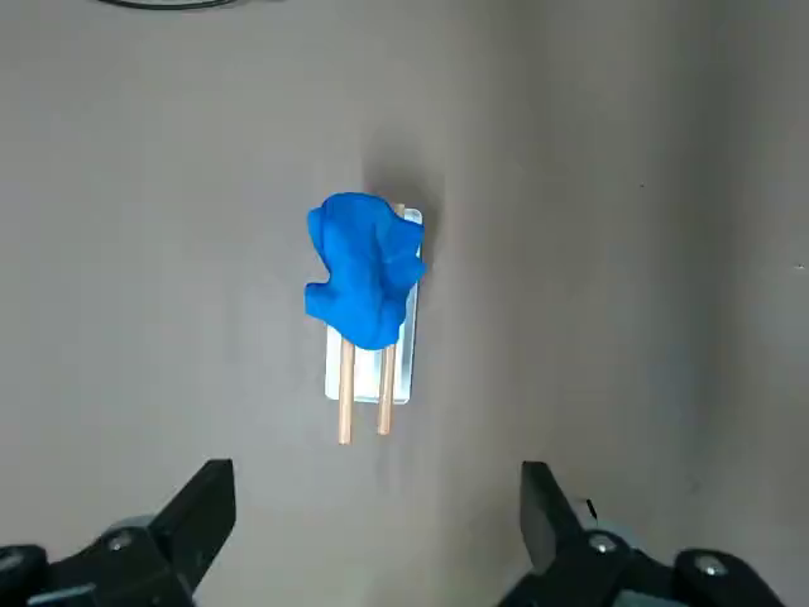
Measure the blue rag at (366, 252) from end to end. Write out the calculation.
Actual size ~ 13.5 cm
Edges: (362, 346), (369, 195)
Size in the image = sqrt((369 - 362)**2 + (346 - 195)**2) = 151 px
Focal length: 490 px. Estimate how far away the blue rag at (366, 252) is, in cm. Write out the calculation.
Distance = focal length * actual size / size in the image = 490 * 13.5 / 151 = 43.8 cm
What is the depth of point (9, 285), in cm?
60.5
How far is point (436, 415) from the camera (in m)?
0.62
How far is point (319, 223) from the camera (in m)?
0.42
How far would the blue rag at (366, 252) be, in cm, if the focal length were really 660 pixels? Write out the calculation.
Distance = focal length * actual size / size in the image = 660 * 13.5 / 151 = 59.0 cm
